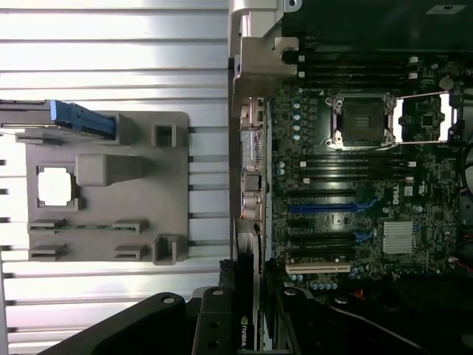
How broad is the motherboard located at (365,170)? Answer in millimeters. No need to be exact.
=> 266 millimetres
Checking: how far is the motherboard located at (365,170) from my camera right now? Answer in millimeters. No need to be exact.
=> 393 millimetres
